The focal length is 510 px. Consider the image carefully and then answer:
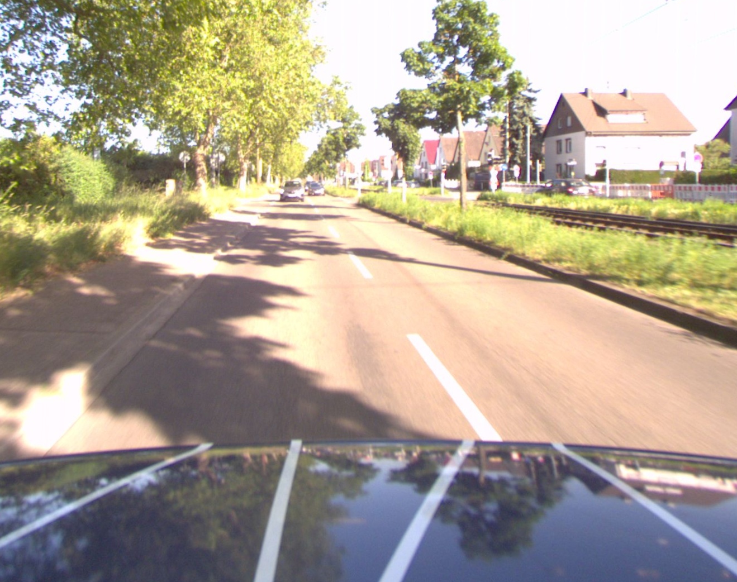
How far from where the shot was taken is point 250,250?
12.0 meters

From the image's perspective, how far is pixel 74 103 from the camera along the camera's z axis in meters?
9.49

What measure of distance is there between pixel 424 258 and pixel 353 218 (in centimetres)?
1102

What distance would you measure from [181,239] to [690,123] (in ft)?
198

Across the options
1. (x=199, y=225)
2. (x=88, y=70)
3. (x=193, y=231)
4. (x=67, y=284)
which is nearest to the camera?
(x=67, y=284)

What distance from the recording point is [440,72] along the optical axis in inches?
635

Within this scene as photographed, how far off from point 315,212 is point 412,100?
1172 cm

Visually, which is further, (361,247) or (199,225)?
(199,225)

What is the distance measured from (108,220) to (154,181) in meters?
31.0

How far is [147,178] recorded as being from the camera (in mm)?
38848

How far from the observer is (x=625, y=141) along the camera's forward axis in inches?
2188

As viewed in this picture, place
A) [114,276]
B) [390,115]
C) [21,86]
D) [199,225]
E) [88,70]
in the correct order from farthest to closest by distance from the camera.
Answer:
[390,115] > [199,225] > [88,70] > [21,86] > [114,276]

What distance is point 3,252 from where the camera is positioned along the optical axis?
642 centimetres

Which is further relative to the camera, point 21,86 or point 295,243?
point 295,243

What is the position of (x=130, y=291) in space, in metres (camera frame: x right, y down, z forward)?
(-3.44, 0.03, 7.06)

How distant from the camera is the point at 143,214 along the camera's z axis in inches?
514

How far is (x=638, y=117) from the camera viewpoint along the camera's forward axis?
184 ft

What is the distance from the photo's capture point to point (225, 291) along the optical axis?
7.71 metres

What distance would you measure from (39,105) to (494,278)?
9670mm

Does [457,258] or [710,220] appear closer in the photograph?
[457,258]

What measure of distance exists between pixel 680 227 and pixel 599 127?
4221cm

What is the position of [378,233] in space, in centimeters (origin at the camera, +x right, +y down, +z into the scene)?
(22, -183, 1596)

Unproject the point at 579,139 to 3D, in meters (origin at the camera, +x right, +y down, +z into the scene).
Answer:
(22.44, -16.56, 56.66)
